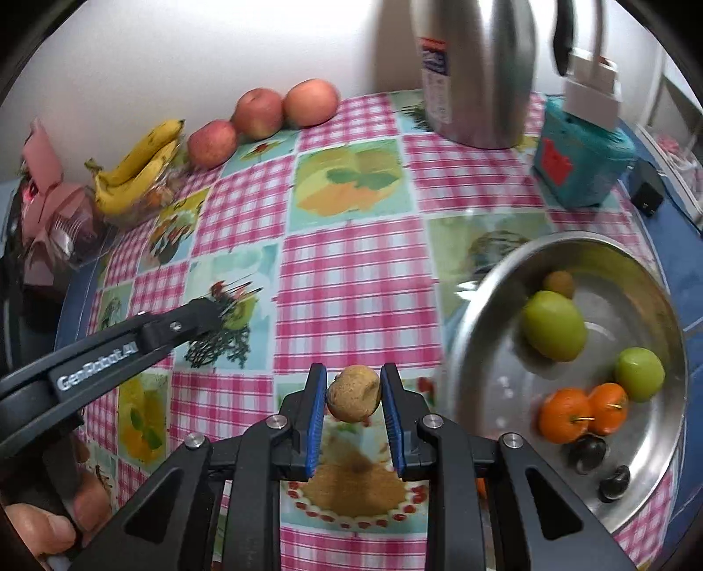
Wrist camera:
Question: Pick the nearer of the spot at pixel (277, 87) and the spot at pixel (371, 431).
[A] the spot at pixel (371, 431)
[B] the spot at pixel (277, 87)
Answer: [A]

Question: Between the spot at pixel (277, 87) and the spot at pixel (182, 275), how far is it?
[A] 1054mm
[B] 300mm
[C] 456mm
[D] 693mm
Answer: [B]

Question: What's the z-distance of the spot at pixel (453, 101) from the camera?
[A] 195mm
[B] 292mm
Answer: [A]

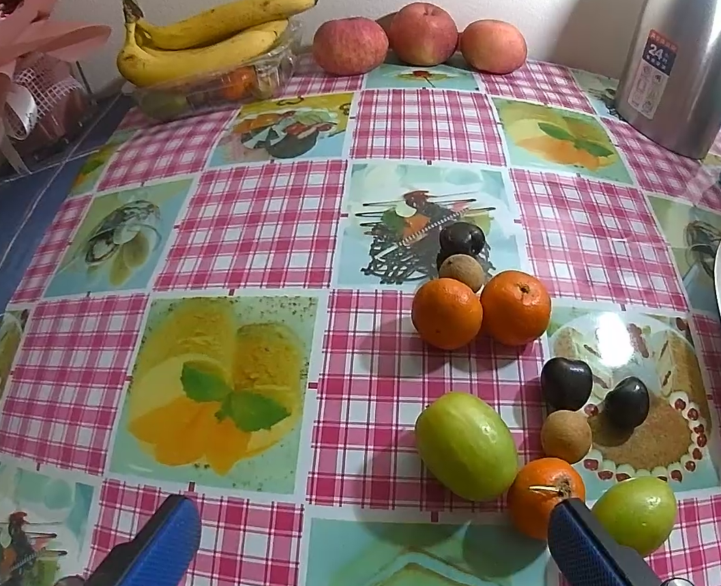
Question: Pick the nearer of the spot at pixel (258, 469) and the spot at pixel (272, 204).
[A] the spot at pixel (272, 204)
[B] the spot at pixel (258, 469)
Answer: [B]

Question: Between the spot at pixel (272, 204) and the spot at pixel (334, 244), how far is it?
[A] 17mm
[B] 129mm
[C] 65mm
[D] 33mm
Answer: [C]

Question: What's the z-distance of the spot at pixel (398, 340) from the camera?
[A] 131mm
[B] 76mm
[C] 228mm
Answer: [C]

